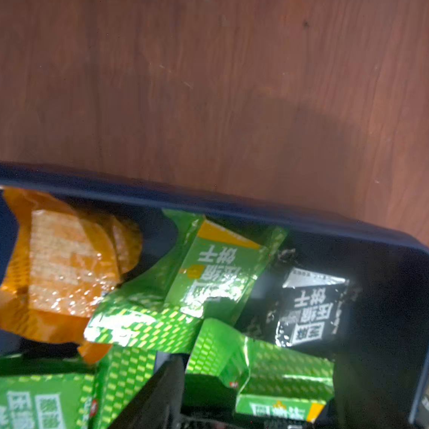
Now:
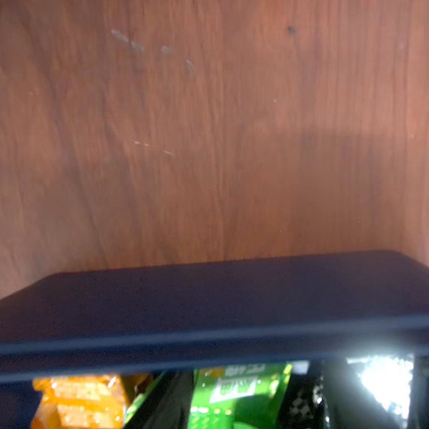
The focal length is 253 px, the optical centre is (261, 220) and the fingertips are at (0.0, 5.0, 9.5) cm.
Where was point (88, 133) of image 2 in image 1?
[117, 42]
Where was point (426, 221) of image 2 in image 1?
[368, 198]
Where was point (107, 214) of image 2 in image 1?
[116, 121]
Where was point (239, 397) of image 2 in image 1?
[208, 300]
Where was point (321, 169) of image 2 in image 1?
[306, 138]
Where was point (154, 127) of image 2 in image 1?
[181, 59]
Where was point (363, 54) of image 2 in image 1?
[351, 63]
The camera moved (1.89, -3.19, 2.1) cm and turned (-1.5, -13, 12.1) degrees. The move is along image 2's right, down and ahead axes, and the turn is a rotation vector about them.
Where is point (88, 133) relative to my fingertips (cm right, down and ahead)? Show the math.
Match in image 1: (117, 42)
Lens distortion: small
Without the rotation = (117, 42) rotated by (1.5, 13, -12.1) degrees = (153, 77)
Parallax in x = 153 - 88 = 65 px
Pixels from centre = 153 - 261 = -108 px
Depth = (focal length * move right - pixels from centre * move ahead) / parallax = (253 * 1.89 - (-108) * 2.1) / 65 = (478.17 - (-226.8)) / 65 = 704.97 / 65 = 10.8 cm
Right of the camera ~ -7.4 cm
Down from the camera ~ -3.5 cm
From the fingertips = (right, down, depth) - fingertips = (-7.4, -3.5, 10.8) - (0.0, 5.0, 9.5) = (-7.4, -8.5, 1.3) cm
Between the fingers? no
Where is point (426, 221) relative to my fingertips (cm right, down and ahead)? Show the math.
Match in image 1: (368, 198)
Lens distortion: small
Without the rotation = (368, 198) rotated by (1.5, 13, -12.1) degrees = (435, 156)
Parallax in y = 156 - 221 = -65 px
Pixels from centre = 156 - 220 = -64 px
Depth = (focal length * move down - pixels from centre * move ahead) / parallax = (253 * (-3.19) - (-64) * 2.1) / (-65) = (-807.07 - (-134.4)) / (-65) = -672.67 / (-65) = 10.3 cm
Right of the camera = (x - centre x) * depth / focal length = (426 - 261) * 10.3 / 253 = 6.7 cm
Down from the camera = (y - centre y) * depth / focal length = (221 - 220) * 10.3 / 253 = 0.0 cm
From the fingertips = (right, down, depth) - fingertips = (6.7, 0.0, 10.3) - (0.0, 5.0, 9.5) = (6.7, -5.0, 0.8) cm
Between the fingers? no
